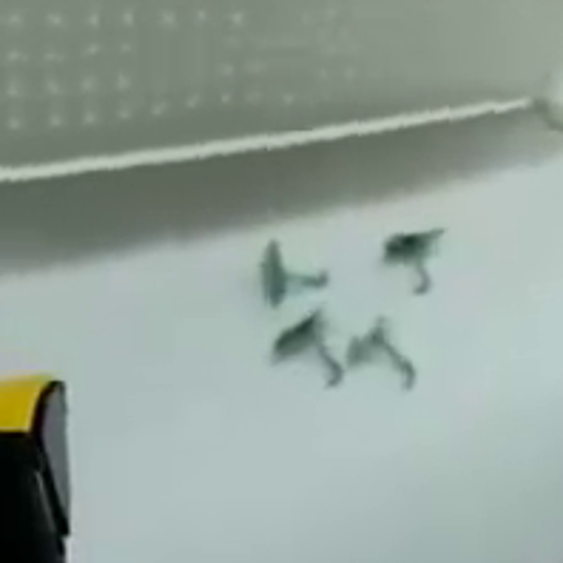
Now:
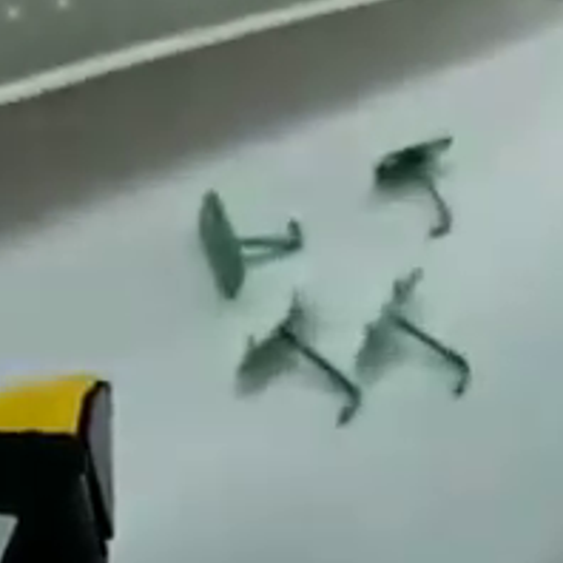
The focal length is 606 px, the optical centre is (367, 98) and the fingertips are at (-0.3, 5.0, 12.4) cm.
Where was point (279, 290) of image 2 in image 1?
[304, 313]
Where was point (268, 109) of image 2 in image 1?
[313, 196]
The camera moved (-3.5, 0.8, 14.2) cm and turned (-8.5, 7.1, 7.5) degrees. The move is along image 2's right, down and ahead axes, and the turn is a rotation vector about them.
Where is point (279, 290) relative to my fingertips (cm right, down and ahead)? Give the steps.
Match in image 1: (304, 313)
Lens distortion: too large to triangulate
Depth ≈ 22.8 cm
Right of the camera ≈ -3.5 cm
Down from the camera ≈ 7.5 cm
Offset = (right, down, depth) − fingertips = (-3.5, 7.5, 22.8) − (-0.3, 5.0, 12.4) = (-3.2, 2.5, 10.4) cm
Is that point where the fingertips would close? no
